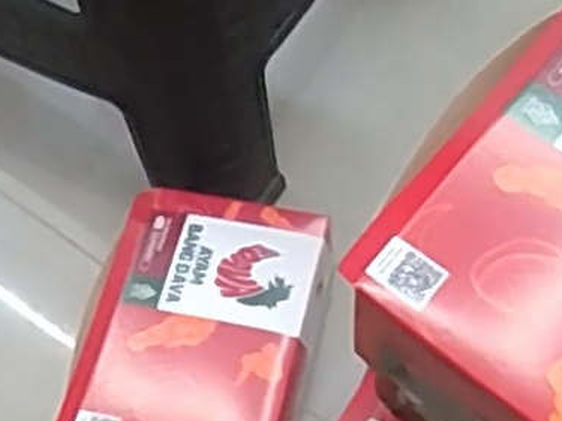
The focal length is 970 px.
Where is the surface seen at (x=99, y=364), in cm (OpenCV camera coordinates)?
(-10.1, 8.6, 54.7)

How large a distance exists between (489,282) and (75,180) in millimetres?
435

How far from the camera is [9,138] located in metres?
0.74

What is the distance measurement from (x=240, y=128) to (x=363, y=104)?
0.497 ft

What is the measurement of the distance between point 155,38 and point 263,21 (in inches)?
2.50

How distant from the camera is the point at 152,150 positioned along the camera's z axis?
61.1cm

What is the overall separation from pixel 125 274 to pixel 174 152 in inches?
3.41

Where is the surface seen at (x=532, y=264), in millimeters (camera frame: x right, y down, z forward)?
(90, 19, 344)

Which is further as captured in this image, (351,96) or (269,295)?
(351,96)

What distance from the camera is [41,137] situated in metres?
0.74

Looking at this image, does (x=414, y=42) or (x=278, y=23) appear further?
(x=414, y=42)

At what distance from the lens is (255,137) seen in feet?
2.04

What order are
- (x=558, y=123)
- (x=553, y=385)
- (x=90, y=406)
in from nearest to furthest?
(x=553, y=385) → (x=558, y=123) → (x=90, y=406)

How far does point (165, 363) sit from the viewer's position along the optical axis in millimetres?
546

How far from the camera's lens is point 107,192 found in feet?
2.30

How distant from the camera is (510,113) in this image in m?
0.37

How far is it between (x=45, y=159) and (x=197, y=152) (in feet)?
0.53

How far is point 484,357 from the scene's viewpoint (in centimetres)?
33.1

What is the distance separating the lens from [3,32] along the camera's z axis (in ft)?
1.93

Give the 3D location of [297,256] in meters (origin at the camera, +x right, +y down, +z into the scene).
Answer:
(0.010, 0.027, 0.573)

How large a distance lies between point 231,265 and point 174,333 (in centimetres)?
5.3

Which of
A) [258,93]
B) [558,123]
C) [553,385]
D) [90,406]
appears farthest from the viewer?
[258,93]

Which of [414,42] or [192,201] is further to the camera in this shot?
[414,42]
